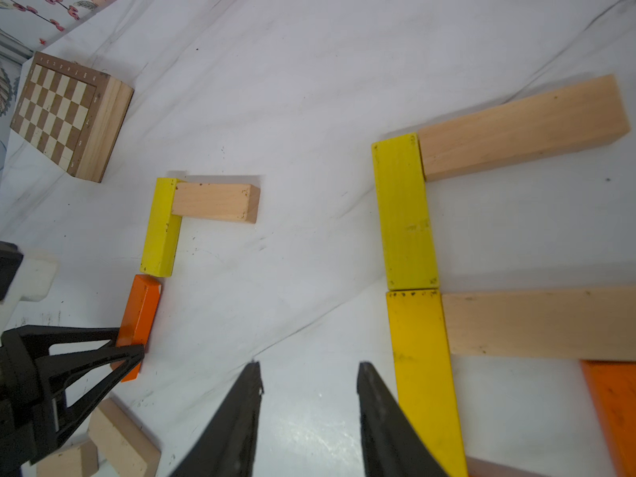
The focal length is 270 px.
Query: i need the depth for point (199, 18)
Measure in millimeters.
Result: 283 mm
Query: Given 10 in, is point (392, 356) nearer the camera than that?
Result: Yes
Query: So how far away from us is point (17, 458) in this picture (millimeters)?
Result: 165 mm
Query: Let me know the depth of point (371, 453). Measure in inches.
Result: 3 in
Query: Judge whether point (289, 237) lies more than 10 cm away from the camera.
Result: Yes
